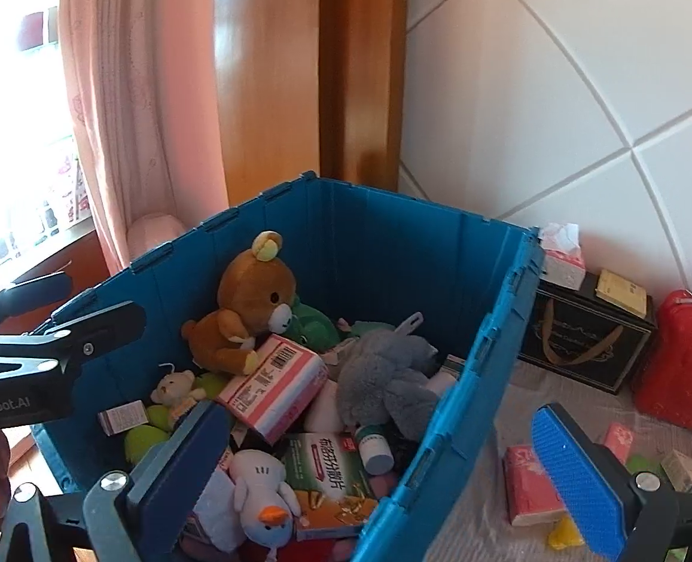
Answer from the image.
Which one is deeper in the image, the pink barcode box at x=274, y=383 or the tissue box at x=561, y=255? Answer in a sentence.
Of the tissue box at x=561, y=255 and the pink barcode box at x=274, y=383, the one sitting further away is the tissue box.

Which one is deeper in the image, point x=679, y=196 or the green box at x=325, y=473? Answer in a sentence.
Of the green box at x=325, y=473 and point x=679, y=196, the one sitting further away is point x=679, y=196.

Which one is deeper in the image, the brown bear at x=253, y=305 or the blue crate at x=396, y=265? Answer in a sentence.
Of the blue crate at x=396, y=265 and the brown bear at x=253, y=305, the one sitting further away is the blue crate.

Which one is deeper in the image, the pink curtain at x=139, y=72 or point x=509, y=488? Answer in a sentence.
Of point x=509, y=488 and the pink curtain at x=139, y=72, the one sitting further away is the pink curtain at x=139, y=72.

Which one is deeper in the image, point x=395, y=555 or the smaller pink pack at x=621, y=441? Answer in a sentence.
Of the smaller pink pack at x=621, y=441 and point x=395, y=555, the one sitting further away is the smaller pink pack at x=621, y=441.

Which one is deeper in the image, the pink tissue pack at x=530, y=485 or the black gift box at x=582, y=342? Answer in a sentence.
Of the black gift box at x=582, y=342 and the pink tissue pack at x=530, y=485, the one sitting further away is the black gift box.

